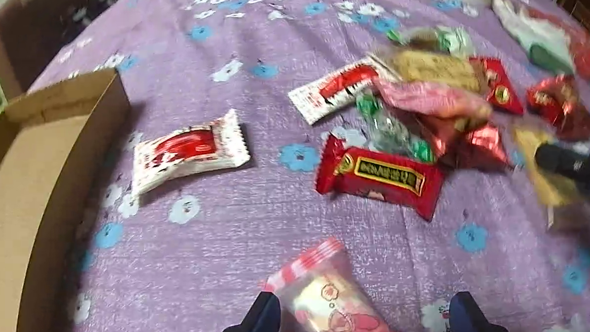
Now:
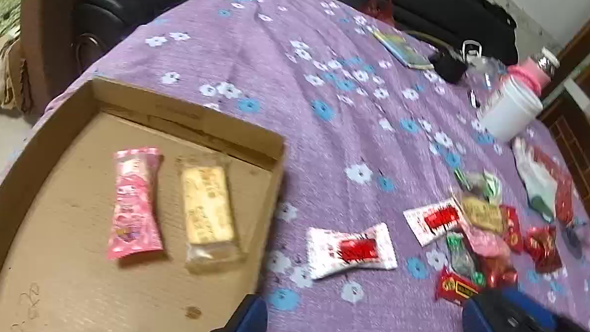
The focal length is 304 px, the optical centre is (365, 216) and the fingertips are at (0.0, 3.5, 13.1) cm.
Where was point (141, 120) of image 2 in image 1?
[40, 120]
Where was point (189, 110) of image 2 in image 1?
[54, 91]
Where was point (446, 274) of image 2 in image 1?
[342, 150]
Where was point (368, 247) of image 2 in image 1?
[194, 142]
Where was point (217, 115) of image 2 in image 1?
[69, 82]
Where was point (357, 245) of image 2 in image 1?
[175, 143]
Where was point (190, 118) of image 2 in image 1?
[58, 96]
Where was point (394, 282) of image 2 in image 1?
[252, 183]
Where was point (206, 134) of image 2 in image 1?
[74, 104]
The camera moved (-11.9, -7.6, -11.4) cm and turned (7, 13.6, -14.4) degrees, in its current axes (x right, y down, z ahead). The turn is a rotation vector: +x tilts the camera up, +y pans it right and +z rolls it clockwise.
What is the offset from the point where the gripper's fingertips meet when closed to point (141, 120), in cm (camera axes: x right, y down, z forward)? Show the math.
Same point in image 1: (40, 120)
Lens distortion: too large to triangulate
Depth ≈ 20.5 cm
Right of the camera ≈ -19.8 cm
Down from the camera ≈ -8.5 cm
From the fingertips = (right, down, depth) − fingertips = (-19.8, -8.5, 20.5) − (0.0, 3.5, 13.1) = (-19.8, -12.0, 7.4) cm
Is that point where the fingertips would close? no
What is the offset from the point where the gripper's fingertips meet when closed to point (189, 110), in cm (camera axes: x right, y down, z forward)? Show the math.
Same point in image 1: (54, 91)
Lens distortion: too large to triangulate
Depth ≈ 20.4 cm
Right of the camera ≈ -14.2 cm
Down from the camera ≈ -8.5 cm
From the fingertips = (right, down, depth) − fingertips = (-14.2, -8.5, 20.4) − (0.0, 3.5, 13.1) = (-14.2, -12.0, 7.3) cm
Is that point where the fingertips would close? no
